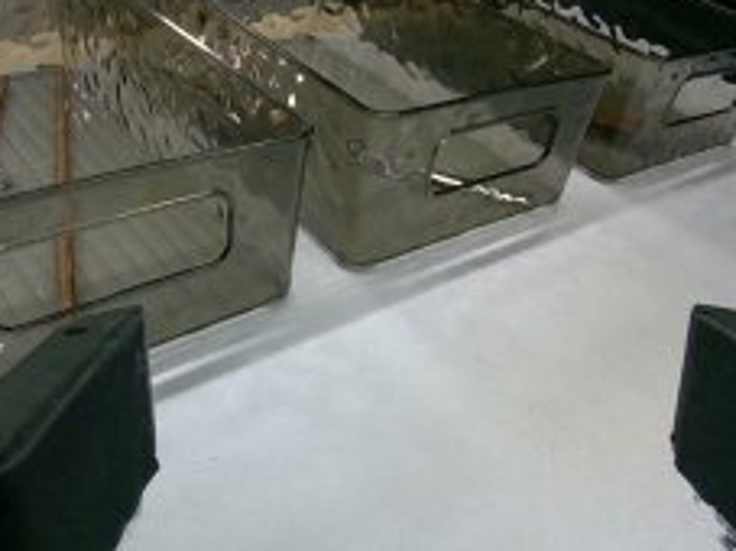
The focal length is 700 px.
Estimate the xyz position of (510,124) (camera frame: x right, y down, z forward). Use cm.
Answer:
(6.5, -6.9, 32.5)

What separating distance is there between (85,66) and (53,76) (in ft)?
0.116

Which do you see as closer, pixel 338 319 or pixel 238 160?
pixel 238 160

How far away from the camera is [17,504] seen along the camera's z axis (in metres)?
0.063

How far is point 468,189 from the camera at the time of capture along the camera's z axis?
328 millimetres

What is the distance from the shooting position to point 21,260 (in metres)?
0.283

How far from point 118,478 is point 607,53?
1.244ft

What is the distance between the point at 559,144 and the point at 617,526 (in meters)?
0.196

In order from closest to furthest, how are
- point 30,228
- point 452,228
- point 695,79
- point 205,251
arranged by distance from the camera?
point 30,228
point 205,251
point 452,228
point 695,79

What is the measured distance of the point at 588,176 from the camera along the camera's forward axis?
0.425 m

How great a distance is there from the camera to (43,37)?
1.382 ft

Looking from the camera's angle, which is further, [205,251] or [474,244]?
[474,244]

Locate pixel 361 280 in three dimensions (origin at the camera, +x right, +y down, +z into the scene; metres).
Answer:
(-0.003, 0.002, 0.310)

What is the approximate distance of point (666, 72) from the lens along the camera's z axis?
384mm

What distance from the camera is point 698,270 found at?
359 mm

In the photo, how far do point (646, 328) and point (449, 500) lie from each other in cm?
14.0

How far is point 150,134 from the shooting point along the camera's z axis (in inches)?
14.16

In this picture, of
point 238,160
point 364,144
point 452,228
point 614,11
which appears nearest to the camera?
point 238,160

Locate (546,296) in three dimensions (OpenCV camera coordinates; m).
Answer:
(0.081, 0.010, 0.321)

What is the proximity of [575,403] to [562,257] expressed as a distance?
10.1cm

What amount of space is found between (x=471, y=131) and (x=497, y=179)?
0.036 meters

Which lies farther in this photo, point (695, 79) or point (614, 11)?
point (614, 11)

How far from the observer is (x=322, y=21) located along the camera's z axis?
20.57 inches
